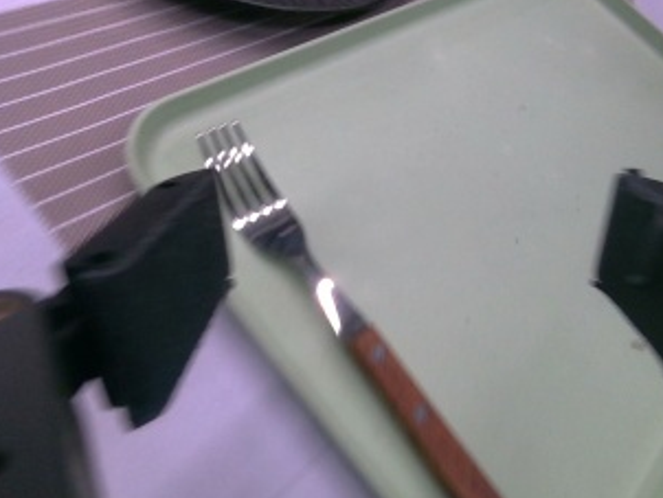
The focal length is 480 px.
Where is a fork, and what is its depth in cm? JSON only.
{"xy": [266, 222], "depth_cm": 20.3}
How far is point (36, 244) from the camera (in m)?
0.176
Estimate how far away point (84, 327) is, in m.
0.070
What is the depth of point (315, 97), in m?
0.243
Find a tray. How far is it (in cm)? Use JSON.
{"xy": [451, 123], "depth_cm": 26.4}
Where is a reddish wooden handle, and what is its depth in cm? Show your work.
Location: (462, 477)
Edge pixels: (408, 434), (436, 413)
Apparent size = sqrt((436 - 408)**2 + (434 - 413)**2) = 35 px
Real size ~ 1.3 cm
Distance = focal length * real size / apparent size = 480 * 1.3 / 35 = 17.8 cm
